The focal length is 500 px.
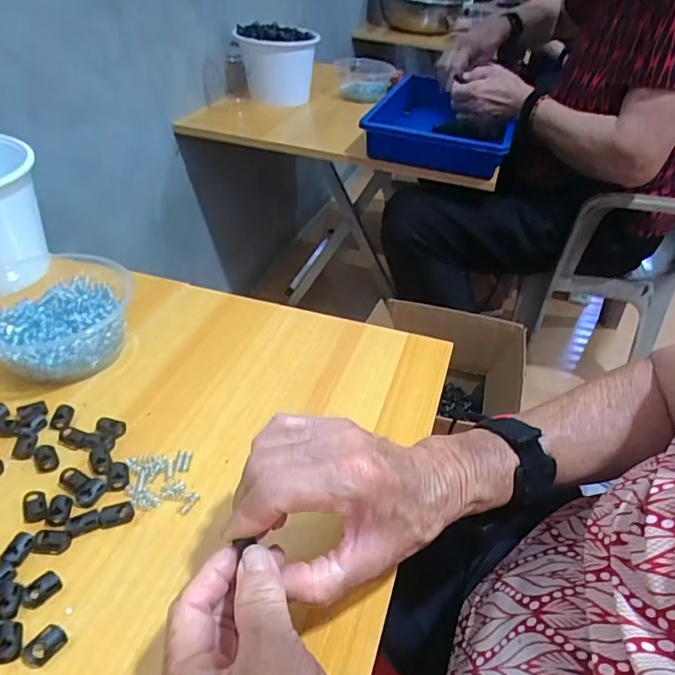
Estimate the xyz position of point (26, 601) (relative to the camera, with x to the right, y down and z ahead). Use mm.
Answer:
(-186, 159, 302)

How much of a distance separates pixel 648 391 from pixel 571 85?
0.701m

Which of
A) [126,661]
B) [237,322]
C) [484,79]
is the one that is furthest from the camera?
[484,79]

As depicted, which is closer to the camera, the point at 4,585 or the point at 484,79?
the point at 4,585

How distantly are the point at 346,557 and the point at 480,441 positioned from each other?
119mm

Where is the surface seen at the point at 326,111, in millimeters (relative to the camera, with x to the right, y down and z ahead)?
(-16, -453, 1070)

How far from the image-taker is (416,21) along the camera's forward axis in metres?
1.742

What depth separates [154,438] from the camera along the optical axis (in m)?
0.406

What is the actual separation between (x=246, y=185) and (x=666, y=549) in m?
1.347

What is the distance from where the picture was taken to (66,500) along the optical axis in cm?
35.2

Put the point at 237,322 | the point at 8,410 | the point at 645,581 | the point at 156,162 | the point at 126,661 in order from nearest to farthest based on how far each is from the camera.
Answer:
the point at 645,581
the point at 126,661
the point at 8,410
the point at 237,322
the point at 156,162

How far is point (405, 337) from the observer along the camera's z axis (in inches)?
20.31

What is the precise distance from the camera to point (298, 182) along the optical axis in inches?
56.01

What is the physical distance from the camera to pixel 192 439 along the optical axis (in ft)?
1.335

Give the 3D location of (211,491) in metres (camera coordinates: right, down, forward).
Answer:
(-0.093, 0.115, 0.368)

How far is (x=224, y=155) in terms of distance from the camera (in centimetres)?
129.1

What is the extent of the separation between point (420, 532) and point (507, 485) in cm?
7.4

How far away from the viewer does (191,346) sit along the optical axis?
1.645 feet

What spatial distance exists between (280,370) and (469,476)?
0.233 meters

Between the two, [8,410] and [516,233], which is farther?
[516,233]

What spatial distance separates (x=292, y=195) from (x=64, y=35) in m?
0.760

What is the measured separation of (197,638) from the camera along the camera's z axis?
21.9 cm

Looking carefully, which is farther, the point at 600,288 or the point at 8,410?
the point at 600,288
